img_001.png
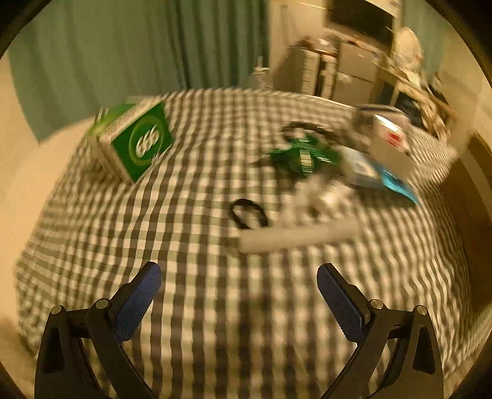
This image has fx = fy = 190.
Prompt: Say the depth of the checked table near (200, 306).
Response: 0.138 metres

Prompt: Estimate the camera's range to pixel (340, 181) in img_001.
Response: 0.191 metres

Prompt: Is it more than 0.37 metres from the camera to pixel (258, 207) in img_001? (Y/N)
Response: N

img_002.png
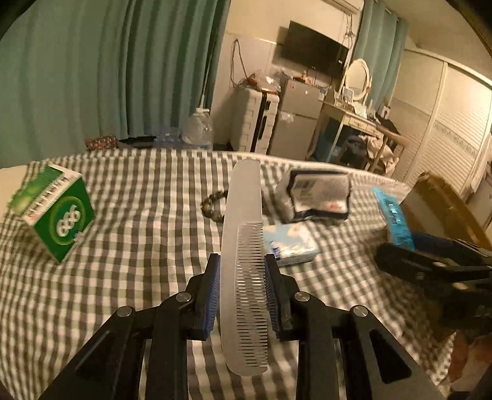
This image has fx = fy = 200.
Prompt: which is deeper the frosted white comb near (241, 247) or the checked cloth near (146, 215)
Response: The checked cloth

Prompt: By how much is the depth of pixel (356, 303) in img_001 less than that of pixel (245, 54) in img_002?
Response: 1.374 metres

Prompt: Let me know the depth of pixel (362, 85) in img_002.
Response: 1.673 metres

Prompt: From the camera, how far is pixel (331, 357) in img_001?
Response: 0.105 metres

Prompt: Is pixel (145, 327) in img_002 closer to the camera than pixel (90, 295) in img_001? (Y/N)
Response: Y

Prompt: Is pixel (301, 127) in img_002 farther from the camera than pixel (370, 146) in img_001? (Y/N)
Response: Y

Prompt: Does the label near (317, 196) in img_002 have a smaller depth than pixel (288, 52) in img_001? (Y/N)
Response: Y

